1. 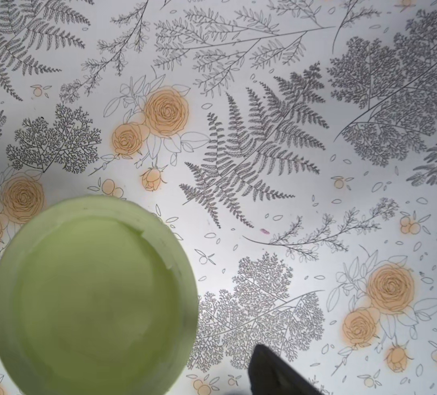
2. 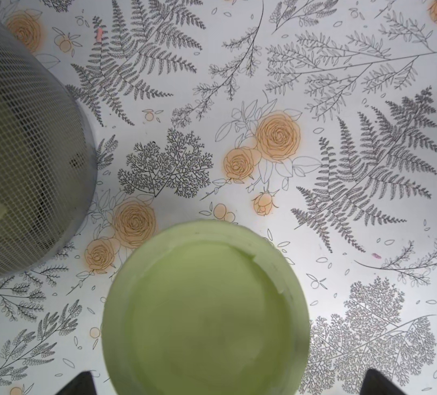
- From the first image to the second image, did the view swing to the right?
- No.
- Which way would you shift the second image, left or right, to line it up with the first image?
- Left.
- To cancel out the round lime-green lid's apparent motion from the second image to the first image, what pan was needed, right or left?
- Left.
